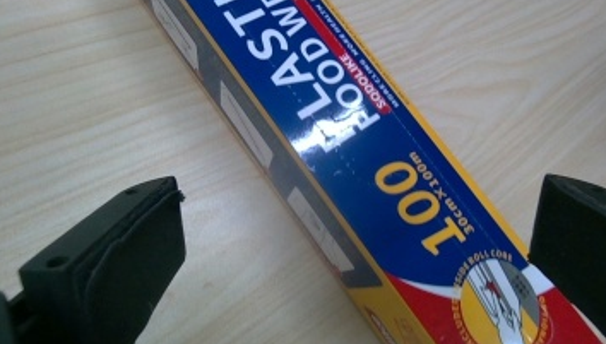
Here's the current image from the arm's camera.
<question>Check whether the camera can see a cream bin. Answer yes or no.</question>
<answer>No.</answer>
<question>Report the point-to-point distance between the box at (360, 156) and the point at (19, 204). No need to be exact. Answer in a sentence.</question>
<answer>The vector from the box at (360, 156) to the point at (19, 204) has a length of 13 centimeters.</answer>
